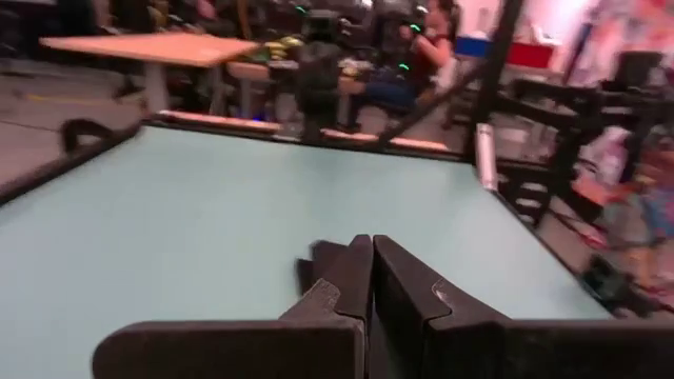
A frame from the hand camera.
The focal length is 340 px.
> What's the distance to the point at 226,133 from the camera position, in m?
0.819
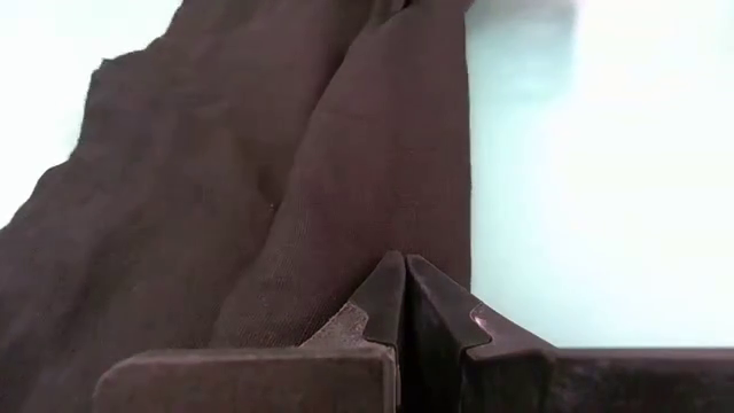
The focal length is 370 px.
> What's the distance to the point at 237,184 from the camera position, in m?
0.141
